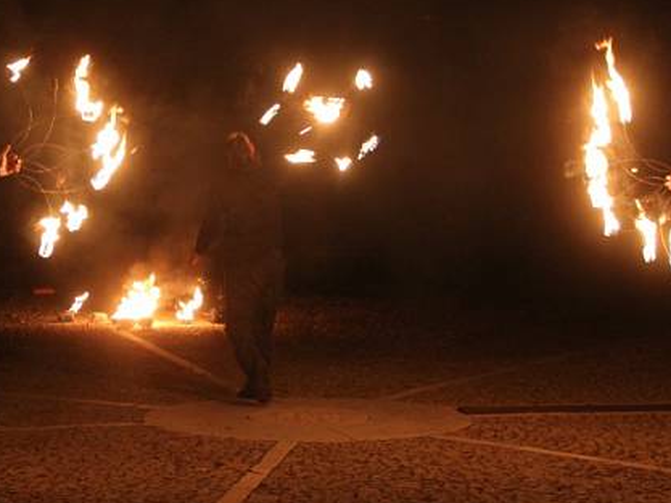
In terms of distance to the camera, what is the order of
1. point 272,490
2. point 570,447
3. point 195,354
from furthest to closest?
point 195,354
point 570,447
point 272,490

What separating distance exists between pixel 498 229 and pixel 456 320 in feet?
35.5

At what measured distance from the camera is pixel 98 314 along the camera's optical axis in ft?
56.7

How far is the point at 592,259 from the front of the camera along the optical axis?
2618 centimetres

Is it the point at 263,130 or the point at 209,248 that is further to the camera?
the point at 263,130

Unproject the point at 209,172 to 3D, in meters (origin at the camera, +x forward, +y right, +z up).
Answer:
(21.46, -2.05, 1.29)

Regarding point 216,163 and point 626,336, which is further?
point 216,163

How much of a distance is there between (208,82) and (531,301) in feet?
21.6

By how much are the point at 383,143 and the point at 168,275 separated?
1046 cm

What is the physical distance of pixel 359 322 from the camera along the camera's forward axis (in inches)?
654

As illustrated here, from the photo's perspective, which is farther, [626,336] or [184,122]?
[184,122]

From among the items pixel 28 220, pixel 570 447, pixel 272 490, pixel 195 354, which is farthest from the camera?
pixel 28 220

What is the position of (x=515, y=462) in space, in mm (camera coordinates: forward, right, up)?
(7918, 1054, -1236)

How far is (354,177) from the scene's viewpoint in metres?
27.2

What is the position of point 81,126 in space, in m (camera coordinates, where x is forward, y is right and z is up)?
(20.33, -3.97, 1.96)

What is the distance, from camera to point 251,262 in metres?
10.3

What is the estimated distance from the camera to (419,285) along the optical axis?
75.7 ft

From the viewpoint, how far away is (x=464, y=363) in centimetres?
1281

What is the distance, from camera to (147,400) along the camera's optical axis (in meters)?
10.2

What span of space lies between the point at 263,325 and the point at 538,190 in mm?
17854

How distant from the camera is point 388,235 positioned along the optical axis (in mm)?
27631

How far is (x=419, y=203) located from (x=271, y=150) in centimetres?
865

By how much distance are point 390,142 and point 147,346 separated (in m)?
14.2
